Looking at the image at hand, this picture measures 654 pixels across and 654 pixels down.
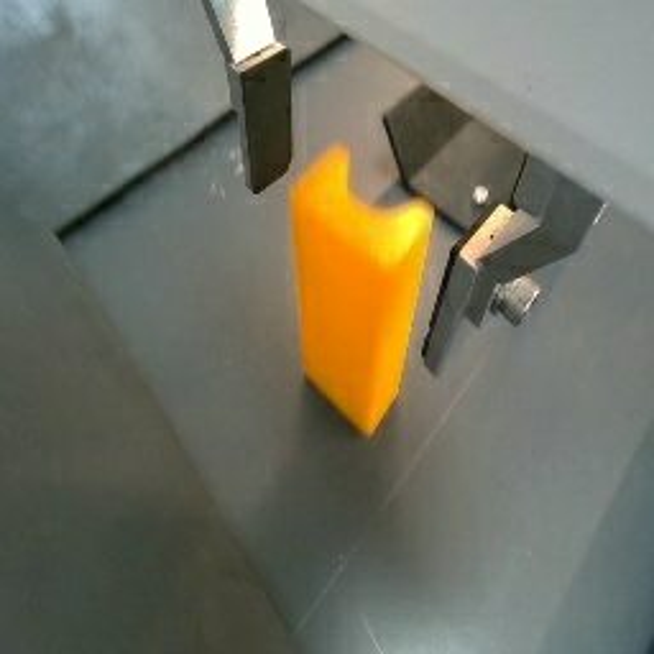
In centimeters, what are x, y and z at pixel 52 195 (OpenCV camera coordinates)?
(-18.4, -7.0, 27.4)

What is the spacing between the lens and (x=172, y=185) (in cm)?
30.6

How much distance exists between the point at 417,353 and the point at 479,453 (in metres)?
0.05

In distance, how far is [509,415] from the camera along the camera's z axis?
218 millimetres

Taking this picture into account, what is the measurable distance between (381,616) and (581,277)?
0.21 metres

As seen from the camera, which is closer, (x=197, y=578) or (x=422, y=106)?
(x=197, y=578)

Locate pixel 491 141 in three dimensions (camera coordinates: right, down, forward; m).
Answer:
(0.135, -0.111, 0.312)

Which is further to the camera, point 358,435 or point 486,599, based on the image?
point 358,435

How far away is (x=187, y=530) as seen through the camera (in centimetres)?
17.2

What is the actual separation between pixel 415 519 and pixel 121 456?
139mm

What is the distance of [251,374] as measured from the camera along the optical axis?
23.2cm

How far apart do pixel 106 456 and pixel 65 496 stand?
0.083 ft

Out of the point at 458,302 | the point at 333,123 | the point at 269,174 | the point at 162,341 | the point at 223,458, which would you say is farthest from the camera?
the point at 333,123

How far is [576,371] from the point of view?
229 mm

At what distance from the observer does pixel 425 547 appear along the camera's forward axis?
0.619 ft

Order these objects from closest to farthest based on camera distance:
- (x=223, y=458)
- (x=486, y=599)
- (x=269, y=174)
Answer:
1. (x=269, y=174)
2. (x=486, y=599)
3. (x=223, y=458)

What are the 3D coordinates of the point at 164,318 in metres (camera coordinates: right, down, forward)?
(-0.097, -0.006, 0.251)

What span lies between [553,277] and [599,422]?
0.257ft

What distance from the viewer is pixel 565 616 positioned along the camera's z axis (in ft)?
0.57

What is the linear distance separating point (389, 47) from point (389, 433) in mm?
162

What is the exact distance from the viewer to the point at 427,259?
268 millimetres

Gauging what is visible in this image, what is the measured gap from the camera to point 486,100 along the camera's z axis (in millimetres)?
69

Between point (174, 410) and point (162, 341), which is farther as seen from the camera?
point (162, 341)
